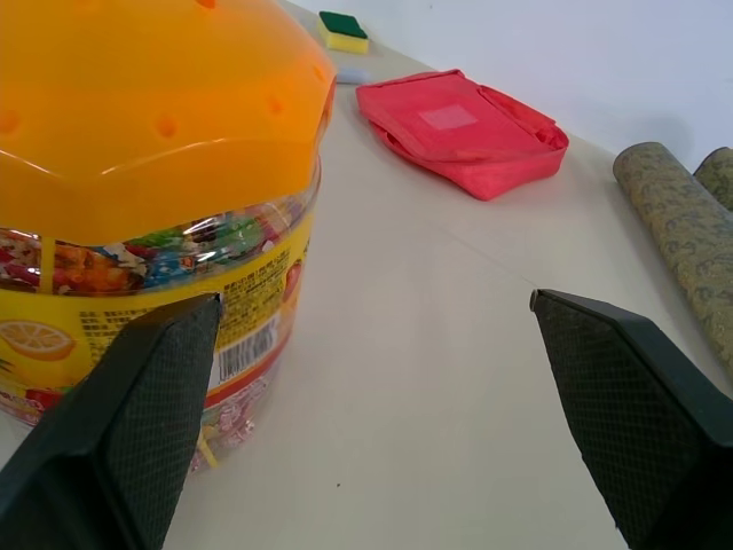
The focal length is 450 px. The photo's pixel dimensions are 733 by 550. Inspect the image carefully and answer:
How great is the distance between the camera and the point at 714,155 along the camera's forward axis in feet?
1.774

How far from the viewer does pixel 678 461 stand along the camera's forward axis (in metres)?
0.059

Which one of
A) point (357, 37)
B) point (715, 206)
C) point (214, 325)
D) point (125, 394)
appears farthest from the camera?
point (357, 37)

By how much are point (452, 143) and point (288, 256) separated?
0.421 metres

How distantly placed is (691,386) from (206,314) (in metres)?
0.083

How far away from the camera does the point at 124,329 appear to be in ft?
0.242

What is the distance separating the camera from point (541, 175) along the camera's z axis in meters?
0.528

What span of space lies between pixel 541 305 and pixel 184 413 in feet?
0.252

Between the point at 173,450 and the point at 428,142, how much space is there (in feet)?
1.543

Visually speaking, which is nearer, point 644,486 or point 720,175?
point 644,486

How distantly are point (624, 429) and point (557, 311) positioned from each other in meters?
0.029

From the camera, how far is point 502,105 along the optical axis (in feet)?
1.984

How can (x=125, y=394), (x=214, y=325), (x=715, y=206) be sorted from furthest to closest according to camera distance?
(x=715, y=206) > (x=214, y=325) > (x=125, y=394)

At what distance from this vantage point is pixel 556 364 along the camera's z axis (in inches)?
3.69

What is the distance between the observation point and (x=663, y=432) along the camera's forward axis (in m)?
0.062

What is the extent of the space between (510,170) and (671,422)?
1.527ft

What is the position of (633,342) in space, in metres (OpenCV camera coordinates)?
(0.043, 0.011, 0.070)

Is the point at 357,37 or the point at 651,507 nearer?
the point at 651,507

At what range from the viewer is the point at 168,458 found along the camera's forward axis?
0.233 feet

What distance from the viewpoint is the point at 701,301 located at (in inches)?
15.58

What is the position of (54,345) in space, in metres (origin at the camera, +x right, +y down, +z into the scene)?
(-0.072, 0.017, 0.105)

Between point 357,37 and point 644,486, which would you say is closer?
point 644,486

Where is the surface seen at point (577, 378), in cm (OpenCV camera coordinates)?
(4.1, 1.9, 8.3)
